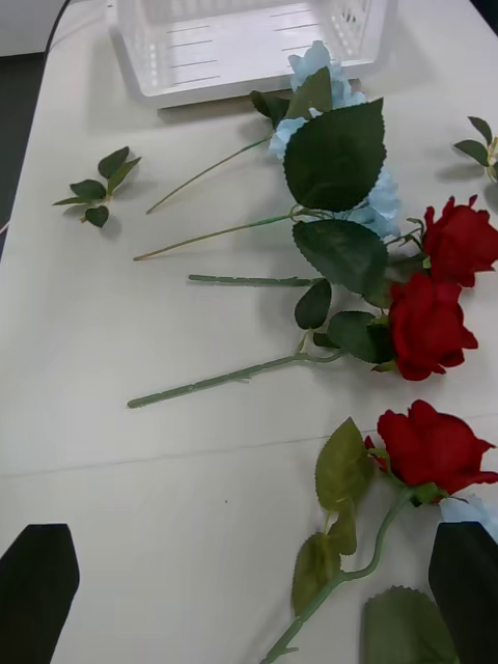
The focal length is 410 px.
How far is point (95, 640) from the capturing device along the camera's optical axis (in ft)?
0.974

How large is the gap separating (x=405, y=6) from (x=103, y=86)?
0.529 m

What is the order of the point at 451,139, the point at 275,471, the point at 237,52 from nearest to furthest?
the point at 275,471 → the point at 451,139 → the point at 237,52

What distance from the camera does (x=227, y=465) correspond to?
35.0 cm

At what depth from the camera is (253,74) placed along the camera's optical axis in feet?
2.006

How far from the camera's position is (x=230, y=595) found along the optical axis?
30.4 centimetres

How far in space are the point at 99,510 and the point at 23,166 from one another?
1.560 ft

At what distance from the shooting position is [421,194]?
1.585ft

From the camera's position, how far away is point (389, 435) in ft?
0.976

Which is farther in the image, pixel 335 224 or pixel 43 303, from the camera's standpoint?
pixel 43 303

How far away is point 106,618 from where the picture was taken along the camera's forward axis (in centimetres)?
30.3

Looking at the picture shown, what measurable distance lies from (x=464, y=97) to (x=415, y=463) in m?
0.544

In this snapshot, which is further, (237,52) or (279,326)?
(237,52)

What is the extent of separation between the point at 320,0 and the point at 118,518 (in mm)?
838

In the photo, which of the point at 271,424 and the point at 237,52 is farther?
the point at 237,52

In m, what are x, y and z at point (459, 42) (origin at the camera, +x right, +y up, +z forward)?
(0.335, 0.455, 0.629)

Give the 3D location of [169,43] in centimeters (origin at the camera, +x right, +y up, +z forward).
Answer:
(-12.2, 48.0, 66.6)

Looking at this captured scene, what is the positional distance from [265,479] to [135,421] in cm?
12.9

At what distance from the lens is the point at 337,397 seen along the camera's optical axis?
37.2cm

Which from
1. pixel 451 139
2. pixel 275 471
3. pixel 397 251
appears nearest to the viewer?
pixel 275 471

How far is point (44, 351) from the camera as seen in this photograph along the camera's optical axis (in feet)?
1.367

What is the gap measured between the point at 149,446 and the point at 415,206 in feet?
1.292

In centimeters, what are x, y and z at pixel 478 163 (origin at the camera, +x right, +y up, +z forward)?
(29.1, 21.1, 50.0)
